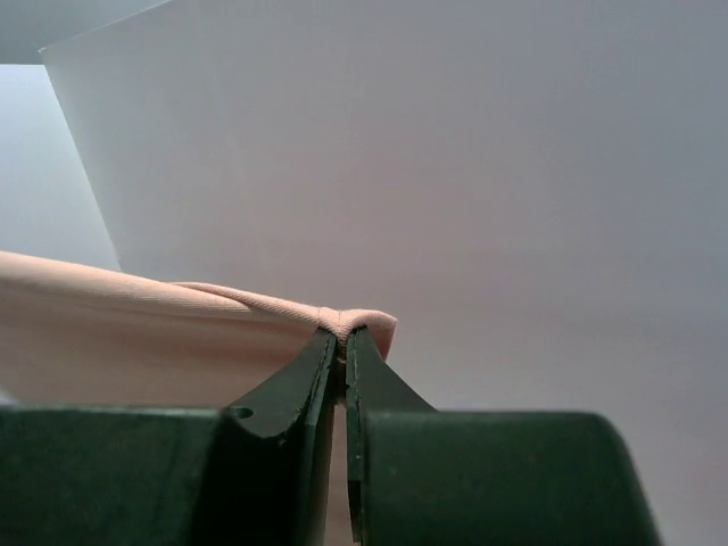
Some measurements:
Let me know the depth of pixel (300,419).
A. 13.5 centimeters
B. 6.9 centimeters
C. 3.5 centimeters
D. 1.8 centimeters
B
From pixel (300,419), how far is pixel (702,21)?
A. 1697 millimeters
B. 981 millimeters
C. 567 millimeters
C
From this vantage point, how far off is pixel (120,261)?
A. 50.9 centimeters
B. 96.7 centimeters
B
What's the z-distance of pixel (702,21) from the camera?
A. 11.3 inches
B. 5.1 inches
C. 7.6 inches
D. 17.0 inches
D
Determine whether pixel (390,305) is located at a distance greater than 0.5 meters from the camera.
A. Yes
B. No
A
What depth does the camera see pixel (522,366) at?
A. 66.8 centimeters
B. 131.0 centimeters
A
